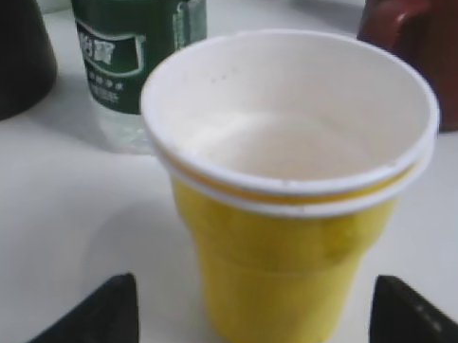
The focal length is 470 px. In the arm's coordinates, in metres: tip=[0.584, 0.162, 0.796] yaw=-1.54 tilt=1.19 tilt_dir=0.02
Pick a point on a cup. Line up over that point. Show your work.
Cup: at (251, 296)
Going straight down, the gripper lands at: (252, 321)
Gap right in the picture ≈ 0.000 m
Gap up in the picture ≈ 0.006 m
Picture right, in the arm's axes = (cos(yaw), sin(yaw)) = (cos(-1.54), sin(-1.54)) = (0.031, -1.000)
Picture up, in the arm's axes = (-sin(yaw), cos(yaw)) = (1.000, 0.031)
Move = gap right · picture right + gap up · picture up = 0.000 · (0.031, -1.000) + 0.006 · (1.000, 0.031) = (0.006, 0.000) m
Goal = tip + move = (0.584, 0.162) + (0.006, 0.000) = (0.590, 0.162) m
Distance to move = √(0.006² + 0.000²) = 0.006 m
Lined up before moving (within 0.02 m)? 0.006 < 0.02, so yes
